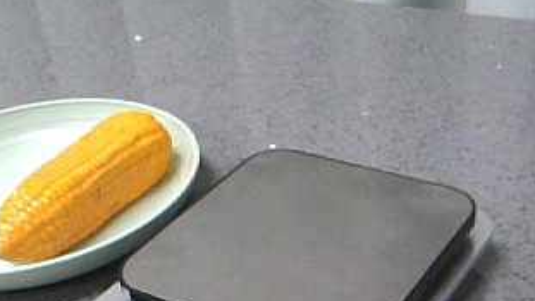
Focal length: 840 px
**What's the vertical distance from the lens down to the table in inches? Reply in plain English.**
It's 11 inches up.

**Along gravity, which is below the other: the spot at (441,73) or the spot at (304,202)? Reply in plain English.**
It's the spot at (441,73).

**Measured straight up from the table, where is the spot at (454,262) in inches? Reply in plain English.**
It's 1 inch up.

